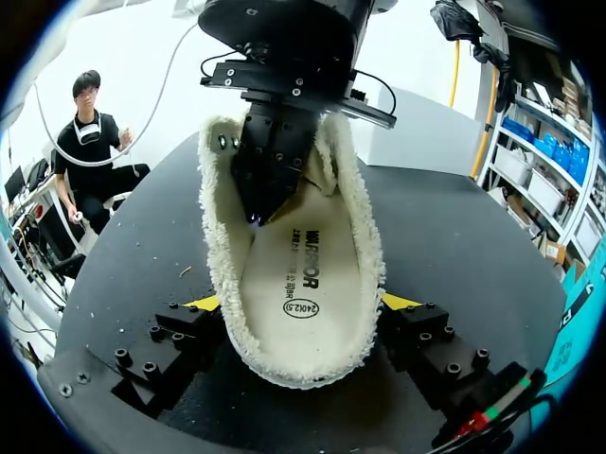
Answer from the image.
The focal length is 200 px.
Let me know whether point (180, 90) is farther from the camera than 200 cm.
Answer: No
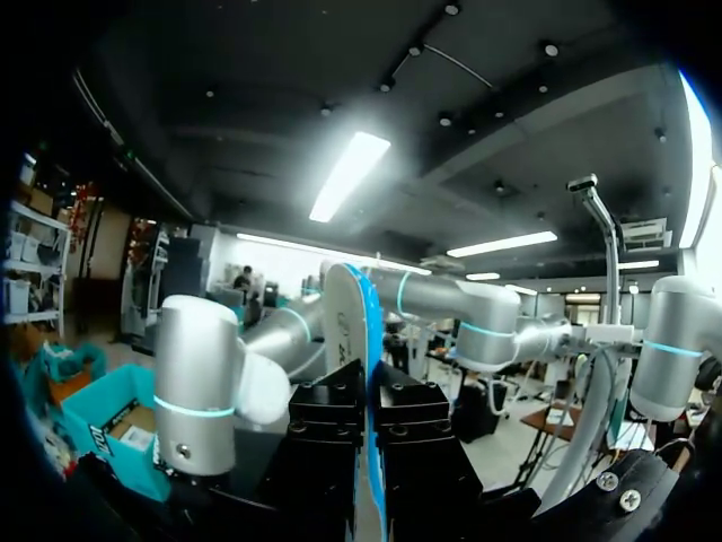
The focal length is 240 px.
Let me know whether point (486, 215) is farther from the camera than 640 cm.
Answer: No
